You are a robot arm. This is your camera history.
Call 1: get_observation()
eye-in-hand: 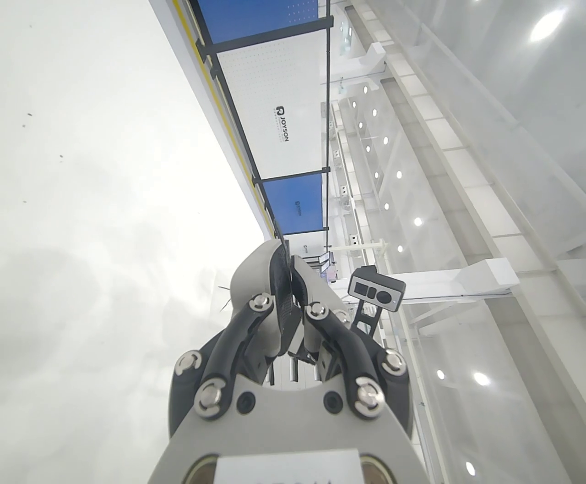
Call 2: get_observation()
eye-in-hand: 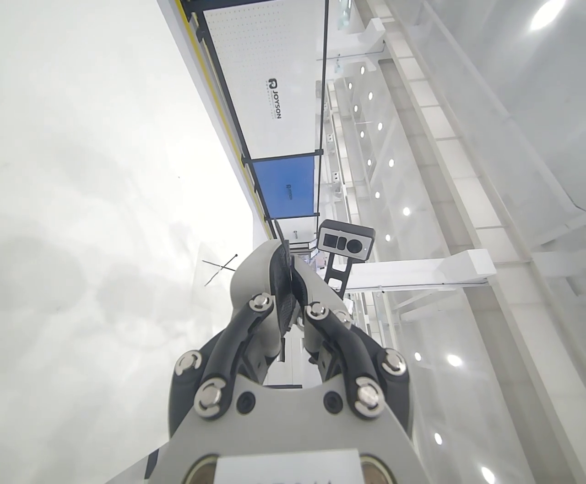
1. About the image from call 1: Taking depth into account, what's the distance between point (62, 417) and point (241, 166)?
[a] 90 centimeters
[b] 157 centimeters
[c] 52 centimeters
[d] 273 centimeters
d
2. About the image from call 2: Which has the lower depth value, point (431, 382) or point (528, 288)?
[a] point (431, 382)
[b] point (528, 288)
b
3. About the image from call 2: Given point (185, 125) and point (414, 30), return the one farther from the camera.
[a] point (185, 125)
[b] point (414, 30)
b
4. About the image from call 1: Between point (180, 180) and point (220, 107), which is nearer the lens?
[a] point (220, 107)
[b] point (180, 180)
b
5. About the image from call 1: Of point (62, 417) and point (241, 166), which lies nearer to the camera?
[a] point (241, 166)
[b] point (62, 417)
b
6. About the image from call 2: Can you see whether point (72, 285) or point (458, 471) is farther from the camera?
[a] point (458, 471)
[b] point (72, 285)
a
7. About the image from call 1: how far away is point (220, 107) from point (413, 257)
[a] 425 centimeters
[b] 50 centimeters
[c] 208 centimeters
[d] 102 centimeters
a
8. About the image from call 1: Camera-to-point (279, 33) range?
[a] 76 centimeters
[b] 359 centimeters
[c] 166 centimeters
c
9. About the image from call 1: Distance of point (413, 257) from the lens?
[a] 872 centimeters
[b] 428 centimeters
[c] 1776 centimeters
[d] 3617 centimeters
b
